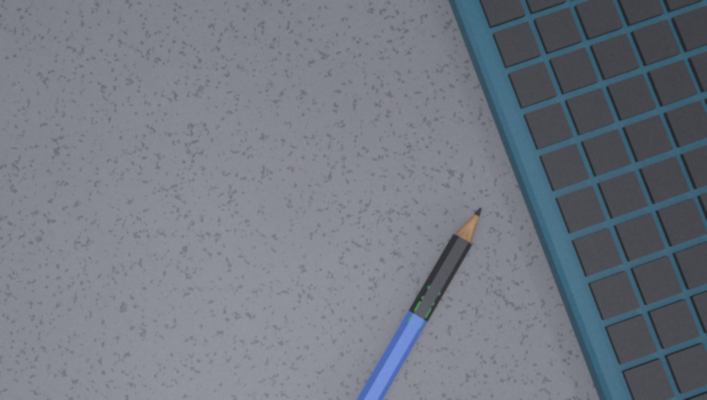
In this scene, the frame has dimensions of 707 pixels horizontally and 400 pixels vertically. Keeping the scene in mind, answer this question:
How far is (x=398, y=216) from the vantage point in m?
0.314

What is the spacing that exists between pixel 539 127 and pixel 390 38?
0.258ft

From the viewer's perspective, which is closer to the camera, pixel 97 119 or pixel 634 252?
pixel 634 252

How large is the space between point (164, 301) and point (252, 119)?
3.51 inches

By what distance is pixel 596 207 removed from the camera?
0.297m

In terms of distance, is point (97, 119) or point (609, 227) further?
point (97, 119)

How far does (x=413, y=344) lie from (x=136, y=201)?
137 millimetres

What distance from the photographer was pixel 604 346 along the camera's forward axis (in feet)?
0.962

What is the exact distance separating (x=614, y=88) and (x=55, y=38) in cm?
25.0

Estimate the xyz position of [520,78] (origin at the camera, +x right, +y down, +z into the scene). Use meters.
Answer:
(0.072, -0.052, 0.303)

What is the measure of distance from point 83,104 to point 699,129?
27.0 centimetres

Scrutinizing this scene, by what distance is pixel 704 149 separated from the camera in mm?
300

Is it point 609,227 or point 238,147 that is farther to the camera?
point 238,147

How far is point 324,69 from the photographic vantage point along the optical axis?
322mm

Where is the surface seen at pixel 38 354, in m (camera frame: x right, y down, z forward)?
(-0.137, 0.067, 0.307)

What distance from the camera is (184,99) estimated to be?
0.320 metres

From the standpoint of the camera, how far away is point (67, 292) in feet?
1.018

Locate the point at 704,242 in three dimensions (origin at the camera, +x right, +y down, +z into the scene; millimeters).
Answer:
(148, 18, 298)

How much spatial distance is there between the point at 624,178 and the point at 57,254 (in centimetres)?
24.7

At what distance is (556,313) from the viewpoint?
309 millimetres

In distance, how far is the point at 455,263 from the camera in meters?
0.302
